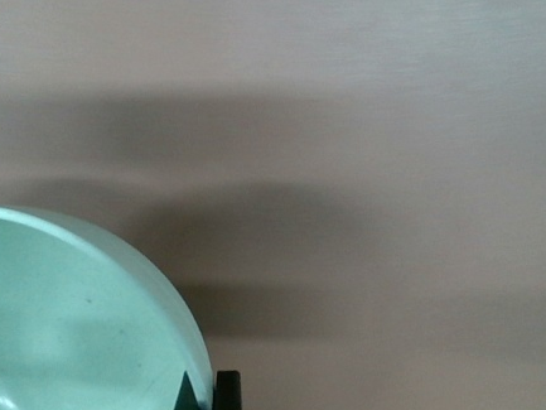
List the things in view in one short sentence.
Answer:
A pale green bowl and dark gripper tips are in view over a plain pinkish-brown surface with soft shadows.
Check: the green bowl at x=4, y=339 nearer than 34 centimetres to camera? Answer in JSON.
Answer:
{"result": true}
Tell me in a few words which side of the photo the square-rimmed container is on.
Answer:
Left side, but its rim is round.
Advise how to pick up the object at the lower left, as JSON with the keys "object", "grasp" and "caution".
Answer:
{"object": "pale green bowl", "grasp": "pinch the rim with one finger inside and one outside", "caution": "keep it level and grip gently"}
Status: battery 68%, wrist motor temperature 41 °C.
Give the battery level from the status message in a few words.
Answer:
68%
